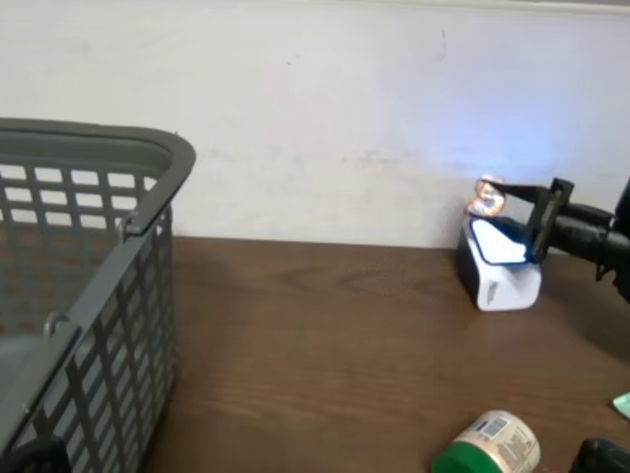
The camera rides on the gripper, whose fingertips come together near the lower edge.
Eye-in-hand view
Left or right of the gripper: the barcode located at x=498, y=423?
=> Right, I think.
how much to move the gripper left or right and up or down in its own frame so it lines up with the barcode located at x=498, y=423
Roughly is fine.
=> It's 17 cm right and 26 cm down in the gripper's frame.
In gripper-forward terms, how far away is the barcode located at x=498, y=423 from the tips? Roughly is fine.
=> Looks like 31 cm.
